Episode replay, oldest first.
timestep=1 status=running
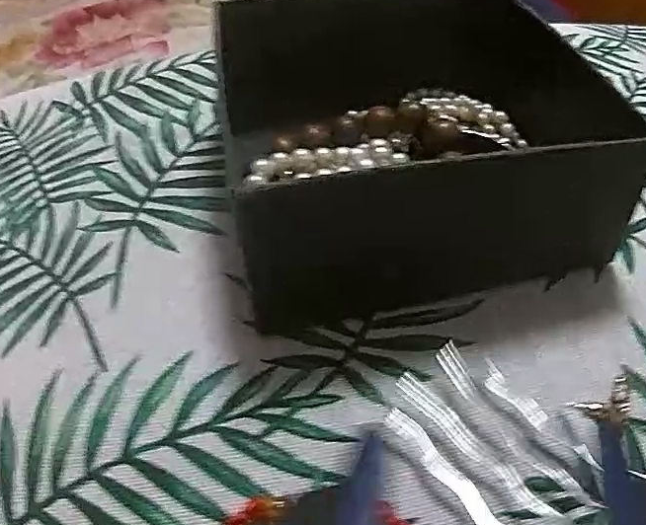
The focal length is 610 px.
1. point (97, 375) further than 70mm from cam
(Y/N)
Y
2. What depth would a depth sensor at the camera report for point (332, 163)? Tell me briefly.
Along the camera's viewing axis, point (332, 163) is 212mm out.
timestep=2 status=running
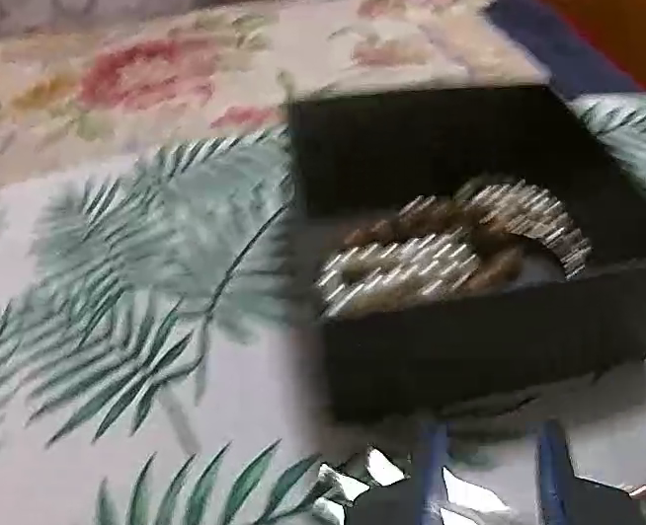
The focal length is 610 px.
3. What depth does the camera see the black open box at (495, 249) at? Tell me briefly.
The depth of the black open box at (495, 249) is 244mm.
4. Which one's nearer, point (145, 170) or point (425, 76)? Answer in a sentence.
Comparing point (145, 170) and point (425, 76), the smaller distance from the camera belongs to point (145, 170).
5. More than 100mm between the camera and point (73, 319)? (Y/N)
Y
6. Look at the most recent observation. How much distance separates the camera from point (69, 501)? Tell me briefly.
In camera coordinates, point (69, 501) has a depth of 188mm.
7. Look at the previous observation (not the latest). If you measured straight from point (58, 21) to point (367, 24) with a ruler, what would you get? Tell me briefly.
The distance of point (58, 21) from point (367, 24) is about 1076mm.
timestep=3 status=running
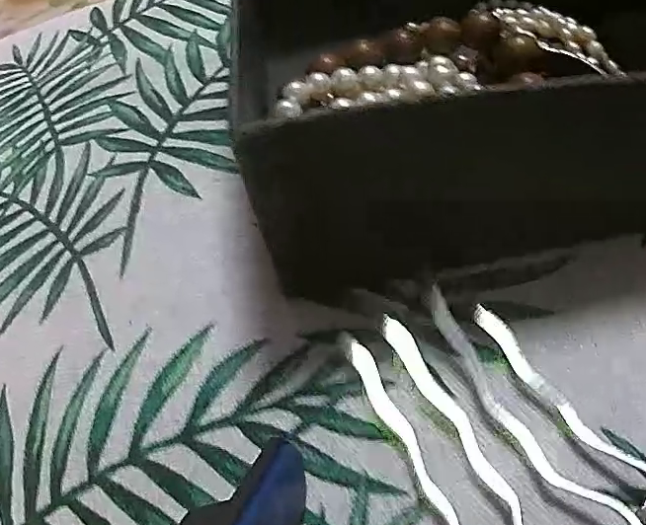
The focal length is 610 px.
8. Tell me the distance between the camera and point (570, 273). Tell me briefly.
The photo places point (570, 273) at a depth of 147mm.
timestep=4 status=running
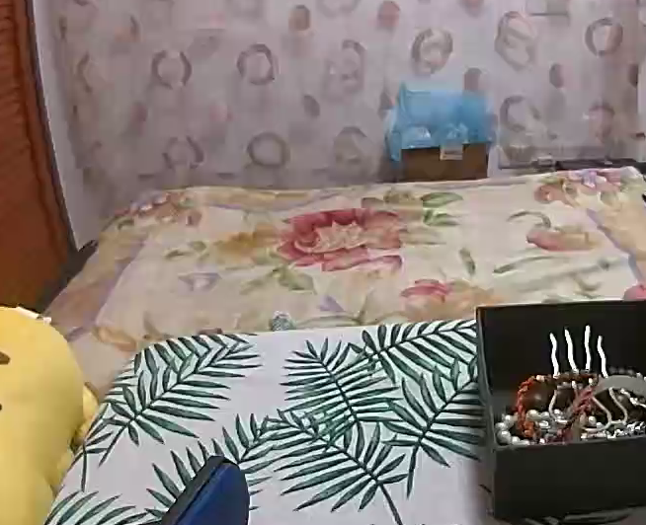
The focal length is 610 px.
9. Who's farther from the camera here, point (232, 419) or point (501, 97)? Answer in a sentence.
Comparing how far point (232, 419) and point (501, 97) are from the camera, the farther is point (501, 97).
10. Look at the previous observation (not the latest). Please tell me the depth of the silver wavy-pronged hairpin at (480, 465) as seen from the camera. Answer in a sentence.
The z-distance from the camera to the silver wavy-pronged hairpin at (480, 465) is 122mm.
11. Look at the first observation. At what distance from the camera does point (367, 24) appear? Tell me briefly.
The estimated depth of point (367, 24) from the camera is 247mm.
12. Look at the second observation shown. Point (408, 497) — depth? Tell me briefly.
Point (408, 497) has a depth from the camera of 96mm.
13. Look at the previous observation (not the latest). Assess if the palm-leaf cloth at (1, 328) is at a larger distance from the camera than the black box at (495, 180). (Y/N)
Y
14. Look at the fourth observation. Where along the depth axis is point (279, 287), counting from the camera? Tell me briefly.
Point (279, 287) sits 1148mm from the camera.
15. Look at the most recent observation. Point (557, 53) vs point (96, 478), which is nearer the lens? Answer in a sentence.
Of point (557, 53) and point (96, 478), the lower depth value goes to point (96, 478).
